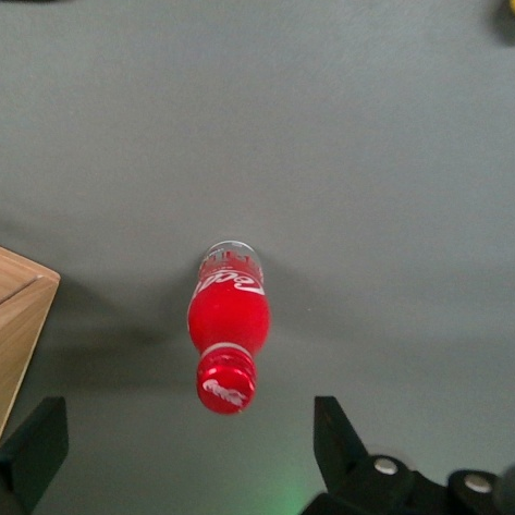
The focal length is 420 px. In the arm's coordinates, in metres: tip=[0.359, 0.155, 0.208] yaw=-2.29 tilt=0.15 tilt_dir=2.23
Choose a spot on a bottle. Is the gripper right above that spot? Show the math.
Bottle: pixel (229, 320)
Spot straight below the gripper: (200, 307)
Error right in the picture ~ 0.016 m
Error up in the picture ~ -0.002 m
Picture right, in the arm's axes = (cos(yaw), sin(yaw)) = (cos(-2.29), sin(-2.29)) = (-0.659, -0.752)
Picture up, in the arm's axes = (-sin(yaw), cos(yaw)) = (0.752, -0.659)
Move = error right * picture right + error up * picture up = 0.016 * (-0.659, -0.752) + (-0.002) * (0.752, -0.659) = (-0.012, -0.011) m
Target = tip + move = (0.359, 0.155) + (-0.012, -0.011) = (0.347, 0.144) m
Length of the move = sqrt((-0.012)**2 + (-0.011)**2) = 0.016 m
Lined up (within 0.02 m)? 0.016 < 0.02, so yes
